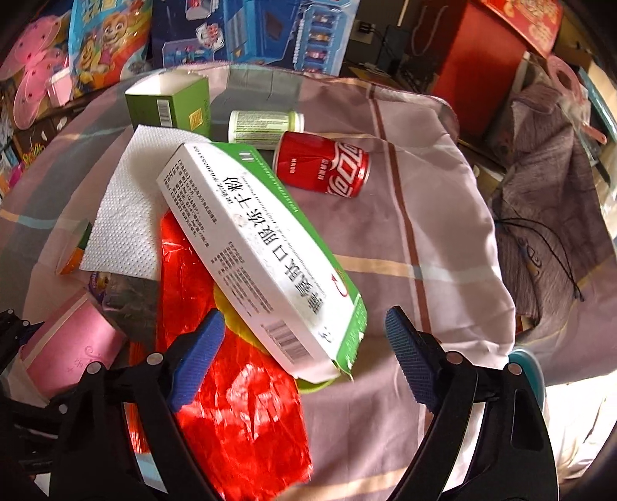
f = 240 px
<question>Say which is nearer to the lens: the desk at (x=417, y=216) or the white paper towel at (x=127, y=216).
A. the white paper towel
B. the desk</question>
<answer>A. the white paper towel</answer>
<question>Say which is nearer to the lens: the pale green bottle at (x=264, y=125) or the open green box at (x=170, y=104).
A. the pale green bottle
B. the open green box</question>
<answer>B. the open green box</answer>
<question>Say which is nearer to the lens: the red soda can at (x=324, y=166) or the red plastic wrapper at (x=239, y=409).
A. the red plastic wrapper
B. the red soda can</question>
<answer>A. the red plastic wrapper</answer>
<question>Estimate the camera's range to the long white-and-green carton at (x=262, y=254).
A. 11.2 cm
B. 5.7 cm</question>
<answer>A. 11.2 cm</answer>
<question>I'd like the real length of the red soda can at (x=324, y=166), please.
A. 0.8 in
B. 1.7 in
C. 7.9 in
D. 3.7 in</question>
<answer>D. 3.7 in</answer>
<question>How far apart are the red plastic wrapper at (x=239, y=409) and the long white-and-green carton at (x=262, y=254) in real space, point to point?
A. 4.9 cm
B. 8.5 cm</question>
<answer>B. 8.5 cm</answer>
